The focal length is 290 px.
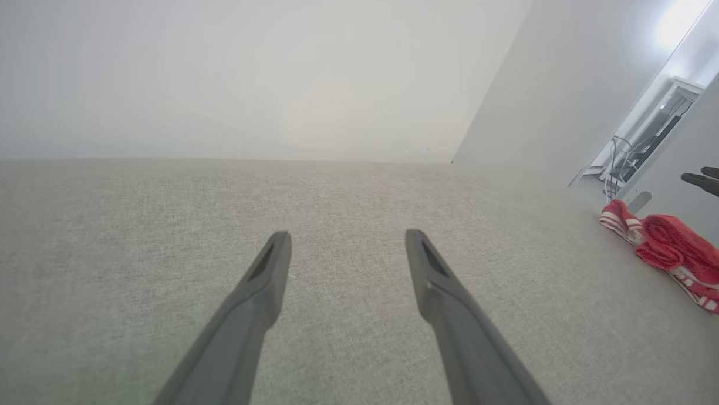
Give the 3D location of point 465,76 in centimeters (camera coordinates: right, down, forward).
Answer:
(21.9, -26.3, 59.3)

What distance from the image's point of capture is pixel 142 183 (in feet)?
0.804

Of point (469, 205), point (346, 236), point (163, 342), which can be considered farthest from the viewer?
point (469, 205)

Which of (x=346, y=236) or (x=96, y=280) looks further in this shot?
(x=346, y=236)

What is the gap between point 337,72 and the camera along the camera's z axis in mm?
448

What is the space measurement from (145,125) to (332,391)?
1.280 ft

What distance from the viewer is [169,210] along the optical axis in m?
0.226

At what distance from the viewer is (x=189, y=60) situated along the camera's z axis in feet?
1.118

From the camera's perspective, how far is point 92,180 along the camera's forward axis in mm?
235

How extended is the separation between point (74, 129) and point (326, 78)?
33.4cm

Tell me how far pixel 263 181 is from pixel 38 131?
11.29 inches

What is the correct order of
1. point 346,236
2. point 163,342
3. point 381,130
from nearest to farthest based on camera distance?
1. point 163,342
2. point 346,236
3. point 381,130

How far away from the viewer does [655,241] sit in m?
0.367

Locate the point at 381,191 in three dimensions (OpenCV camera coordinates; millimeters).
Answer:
(23, -12, 316)

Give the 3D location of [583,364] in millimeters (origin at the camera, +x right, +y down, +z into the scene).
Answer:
(159, 116, 206)

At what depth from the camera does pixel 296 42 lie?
15.38 inches

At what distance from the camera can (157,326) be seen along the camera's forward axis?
156mm

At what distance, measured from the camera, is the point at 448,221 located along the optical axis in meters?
0.298

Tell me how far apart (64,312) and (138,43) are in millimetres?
304

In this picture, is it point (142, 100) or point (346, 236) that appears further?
point (142, 100)

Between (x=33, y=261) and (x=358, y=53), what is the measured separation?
440mm

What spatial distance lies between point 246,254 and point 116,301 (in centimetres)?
7.8
